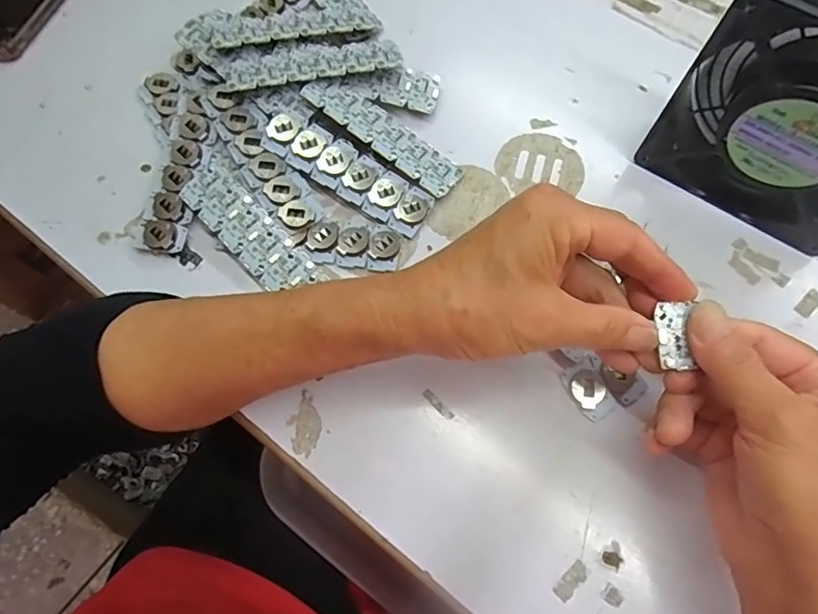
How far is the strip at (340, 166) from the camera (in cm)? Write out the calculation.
Edge pixels: (269, 122), (423, 220)
Physical size ≈ 10.9 cm
Apparent size = √((423 − 269)² + (220 − 122)²) = 183 px
Focal length ≈ 520 px
Distance from the camera = focal length × physical size / apparent size = 520 × 10.9 / 183 = 31.0 cm
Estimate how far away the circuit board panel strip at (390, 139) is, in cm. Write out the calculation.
Edge pixels: (314, 81), (452, 186)
Physical size ≈ 10.7 cm
Apparent size = √((452 − 314)² + (186 − 81)²) = 173 px
Distance from the camera = focal length × physical size / apparent size = 520 × 10.7 / 173 = 32.2 cm
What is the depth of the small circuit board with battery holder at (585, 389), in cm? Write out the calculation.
Edge pixels: (573, 366), (603, 418)
Physical size ≈ 3.1 cm
Apparent size = √((603 − 573)² + (418 − 366)²) = 60 px
Distance from the camera = focal length × physical size / apparent size = 520 × 3.1 / 60 = 26.9 cm
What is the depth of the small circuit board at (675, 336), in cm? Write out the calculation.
Edge pixels: (672, 301), (676, 371)
Physical size ≈ 3.1 cm
Apparent size = √((676 − 672)² + (371 − 301)²) = 70 px
Distance from the camera = focal length × physical size / apparent size = 520 × 3.1 / 70 = 23.0 cm
